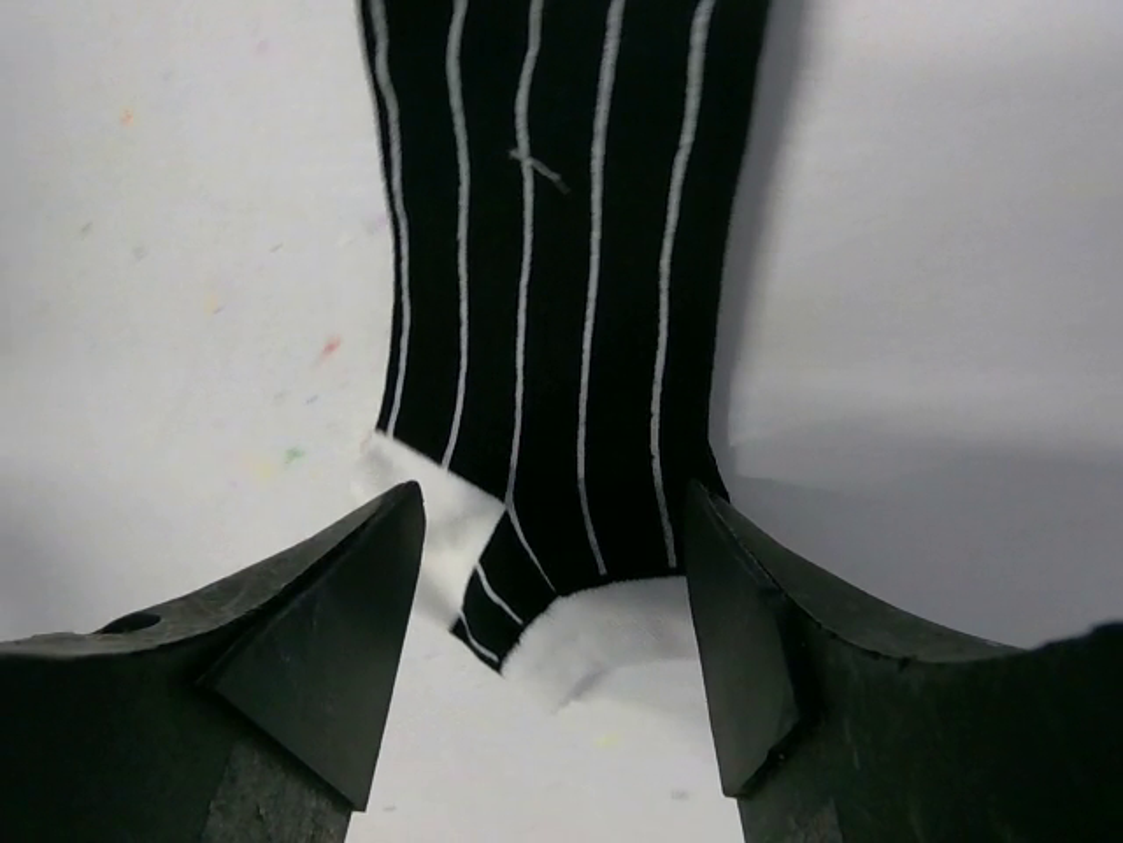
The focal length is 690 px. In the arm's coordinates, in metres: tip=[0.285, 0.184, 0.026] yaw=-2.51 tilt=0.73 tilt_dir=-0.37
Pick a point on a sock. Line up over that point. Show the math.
Sock: at (564, 139)
Where the gripper would land: (580, 482)
Error right in the image ≈ -0.003 m
Error up in the image ≈ 0.074 m
Image right, in the arm's axes = (cos(yaw), sin(yaw)) = (cos(-2.51), sin(-2.51)) = (-0.807, -0.590)
Image up, in the arm's axes = (-sin(yaw), cos(yaw)) = (0.590, -0.807)
Move = error right × image right + error up × image up = -0.003 × (-0.807, -0.590) + 0.074 × (0.590, -0.807) = (0.046, -0.058) m
New position = tip + move = (0.285, 0.184) + (0.046, -0.058) = (0.331, 0.126) m
Distance to move = √(0.046² + (-0.058)²) = 0.074 m
Lined up before moving (within 0.02 m)? 0.074 ≥ 0.02, so no
